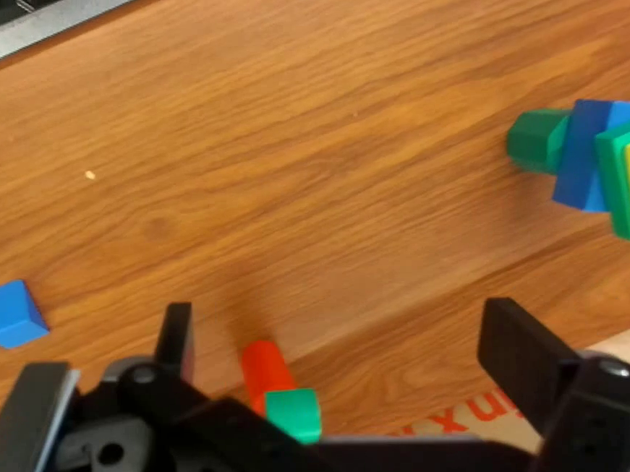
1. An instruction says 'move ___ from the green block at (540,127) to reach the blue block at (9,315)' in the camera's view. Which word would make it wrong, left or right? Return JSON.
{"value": "right"}
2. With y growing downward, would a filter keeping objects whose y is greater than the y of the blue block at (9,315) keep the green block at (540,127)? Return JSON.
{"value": "no"}
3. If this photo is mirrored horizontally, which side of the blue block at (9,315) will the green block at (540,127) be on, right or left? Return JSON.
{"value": "left"}
